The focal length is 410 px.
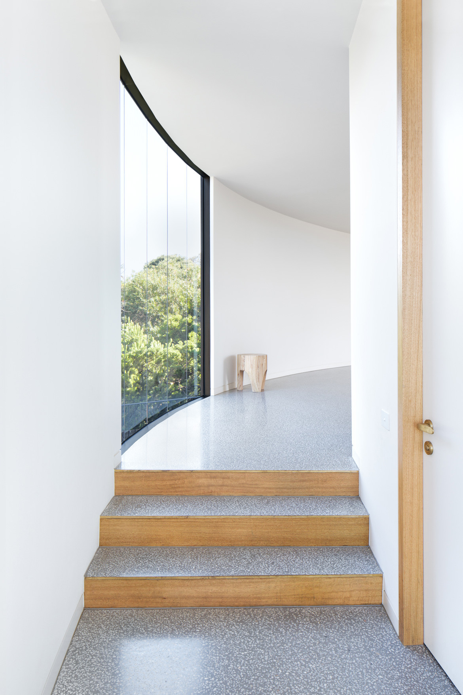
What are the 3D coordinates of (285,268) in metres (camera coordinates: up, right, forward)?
(1.42, 0.97, 7.33)

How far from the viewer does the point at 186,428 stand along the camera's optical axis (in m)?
3.63

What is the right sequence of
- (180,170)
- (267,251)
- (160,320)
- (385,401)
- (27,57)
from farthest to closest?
(267,251)
(180,170)
(160,320)
(385,401)
(27,57)

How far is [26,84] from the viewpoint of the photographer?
1.35 meters

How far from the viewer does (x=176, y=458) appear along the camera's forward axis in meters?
2.72

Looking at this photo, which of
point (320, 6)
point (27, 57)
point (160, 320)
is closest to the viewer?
point (27, 57)

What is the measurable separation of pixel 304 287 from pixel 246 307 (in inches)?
77.3

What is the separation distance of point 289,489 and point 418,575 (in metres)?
0.87

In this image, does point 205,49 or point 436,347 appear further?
point 205,49

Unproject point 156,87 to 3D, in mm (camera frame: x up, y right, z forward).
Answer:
(2059, -595, 3229)

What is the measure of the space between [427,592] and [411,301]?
117 cm

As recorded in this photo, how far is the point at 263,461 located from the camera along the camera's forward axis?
2.62 metres

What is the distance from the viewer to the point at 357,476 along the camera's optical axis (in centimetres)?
242

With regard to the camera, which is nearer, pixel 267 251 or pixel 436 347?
pixel 436 347

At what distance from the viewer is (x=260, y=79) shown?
3.11 meters

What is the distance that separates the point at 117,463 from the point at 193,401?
7.96 feet

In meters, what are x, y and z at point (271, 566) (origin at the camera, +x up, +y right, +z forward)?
(-1.07, 0.20, 1.99)

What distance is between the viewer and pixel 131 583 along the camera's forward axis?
1.92m

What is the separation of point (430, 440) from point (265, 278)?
546cm

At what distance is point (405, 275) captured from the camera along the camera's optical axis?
167 centimetres

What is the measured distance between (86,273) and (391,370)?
1.52 meters

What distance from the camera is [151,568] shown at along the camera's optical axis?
2.00m

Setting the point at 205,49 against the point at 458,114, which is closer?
the point at 458,114
